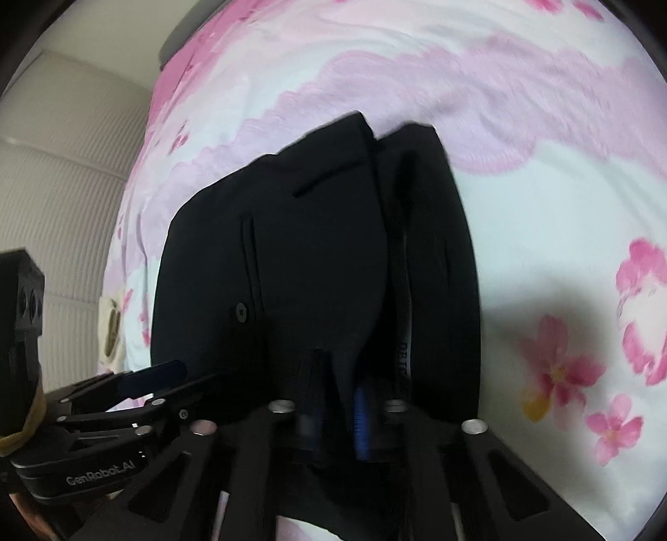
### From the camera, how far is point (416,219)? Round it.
Its depth is about 5 inches.

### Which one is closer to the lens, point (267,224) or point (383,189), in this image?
The closer one is point (383,189).

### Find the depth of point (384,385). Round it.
It's 3 inches away.

